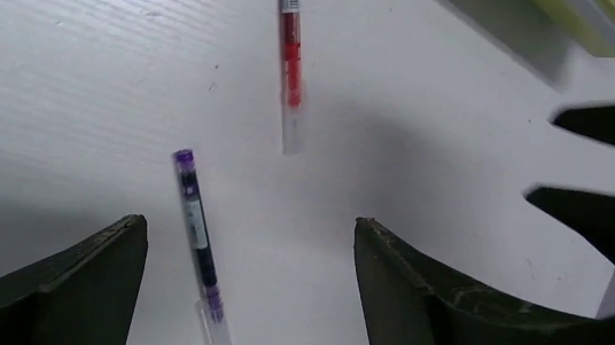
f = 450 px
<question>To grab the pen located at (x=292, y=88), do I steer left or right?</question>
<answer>Right</answer>
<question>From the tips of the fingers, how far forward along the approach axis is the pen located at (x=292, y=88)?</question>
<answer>0.132 m</answer>
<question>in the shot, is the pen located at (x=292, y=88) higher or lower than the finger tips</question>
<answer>Higher</answer>
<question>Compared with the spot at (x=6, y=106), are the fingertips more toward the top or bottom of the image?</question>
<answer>Bottom</answer>
